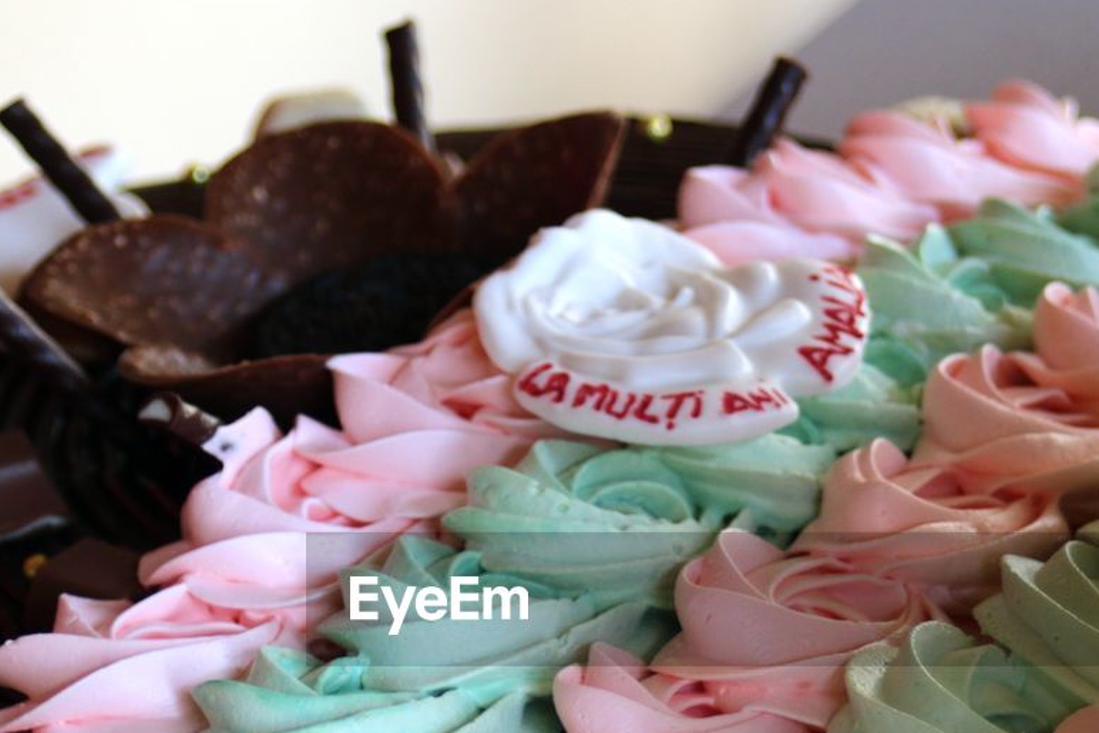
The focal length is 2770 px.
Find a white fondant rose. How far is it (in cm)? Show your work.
Location: (668, 335)
Endpoints: (477, 320), (860, 349)
Size in pixels = √((860 - 477)² + (349 - 320)²) = 384 px
Physical size ≈ 5.6 cm
Depth = focal length × physical size / size in pixels = 2770 × 5.6 / 384 = 40.4 cm
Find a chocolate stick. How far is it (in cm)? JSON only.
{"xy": [4, 318], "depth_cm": 40.3}
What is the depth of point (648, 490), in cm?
38.4
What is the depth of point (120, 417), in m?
0.430
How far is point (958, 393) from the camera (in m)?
0.395
